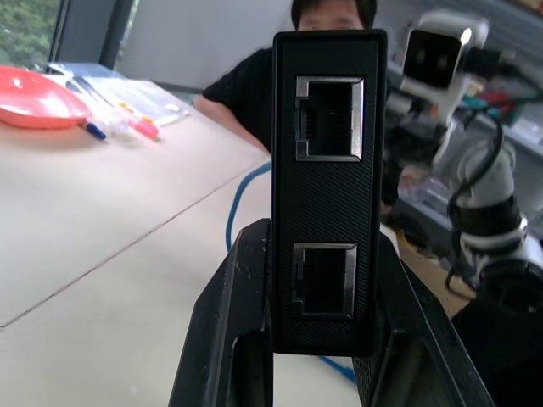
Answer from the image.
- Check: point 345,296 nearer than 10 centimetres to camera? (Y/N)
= Y.
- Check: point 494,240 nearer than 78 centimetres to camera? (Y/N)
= Y.
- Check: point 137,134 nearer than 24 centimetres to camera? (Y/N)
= N.
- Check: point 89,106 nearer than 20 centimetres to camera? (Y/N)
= N.
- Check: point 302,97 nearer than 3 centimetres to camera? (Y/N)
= N.
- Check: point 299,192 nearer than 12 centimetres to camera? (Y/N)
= Y.
